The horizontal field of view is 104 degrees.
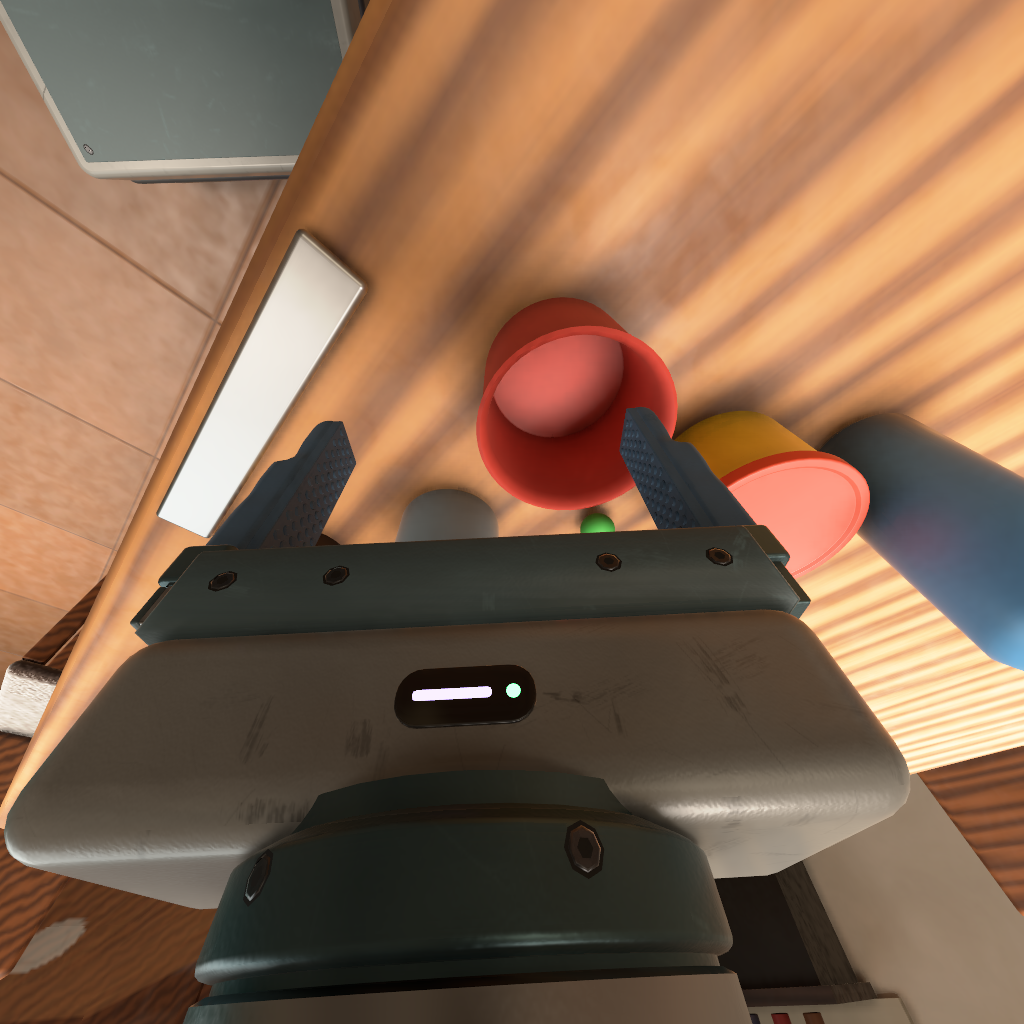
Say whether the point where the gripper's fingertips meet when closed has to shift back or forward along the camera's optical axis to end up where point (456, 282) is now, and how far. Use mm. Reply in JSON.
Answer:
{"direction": "forward", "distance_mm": 58}

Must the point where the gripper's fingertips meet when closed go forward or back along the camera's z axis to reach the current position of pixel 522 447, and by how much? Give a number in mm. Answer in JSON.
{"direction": "forward", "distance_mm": 94}

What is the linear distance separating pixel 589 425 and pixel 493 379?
117 mm

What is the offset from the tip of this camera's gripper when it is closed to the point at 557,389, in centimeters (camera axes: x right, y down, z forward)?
(4.0, -4.9, 9.6)

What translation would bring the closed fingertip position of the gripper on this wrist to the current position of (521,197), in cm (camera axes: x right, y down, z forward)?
(1.5, -12.7, 3.6)

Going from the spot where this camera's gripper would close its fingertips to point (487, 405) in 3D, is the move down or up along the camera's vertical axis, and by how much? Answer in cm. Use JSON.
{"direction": "up", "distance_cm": 1.9}

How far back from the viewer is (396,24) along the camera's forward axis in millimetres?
162

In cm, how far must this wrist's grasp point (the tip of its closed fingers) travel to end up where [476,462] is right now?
13.3

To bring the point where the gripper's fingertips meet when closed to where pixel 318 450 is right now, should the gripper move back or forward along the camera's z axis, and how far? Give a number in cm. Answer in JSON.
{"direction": "back", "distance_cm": 2.5}

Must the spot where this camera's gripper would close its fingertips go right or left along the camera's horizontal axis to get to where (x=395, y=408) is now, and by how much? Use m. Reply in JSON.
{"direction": "left", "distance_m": 0.068}

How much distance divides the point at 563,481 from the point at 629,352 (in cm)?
8.1

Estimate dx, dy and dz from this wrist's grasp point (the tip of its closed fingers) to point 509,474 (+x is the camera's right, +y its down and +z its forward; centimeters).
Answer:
(0.9, 1.0, 5.6)

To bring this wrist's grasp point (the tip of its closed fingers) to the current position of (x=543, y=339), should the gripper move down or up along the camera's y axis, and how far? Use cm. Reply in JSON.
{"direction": "up", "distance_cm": 4.1}

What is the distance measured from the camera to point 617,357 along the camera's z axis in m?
0.245

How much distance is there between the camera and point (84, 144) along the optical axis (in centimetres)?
55.5

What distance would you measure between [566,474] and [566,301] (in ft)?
0.314

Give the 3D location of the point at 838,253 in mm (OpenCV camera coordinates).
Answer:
(181, -143, 217)

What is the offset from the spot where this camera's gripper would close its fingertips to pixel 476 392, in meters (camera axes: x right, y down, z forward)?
(-0.013, -0.048, 0.098)

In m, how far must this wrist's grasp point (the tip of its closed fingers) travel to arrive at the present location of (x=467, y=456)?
0.131

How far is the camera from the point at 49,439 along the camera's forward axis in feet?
3.610
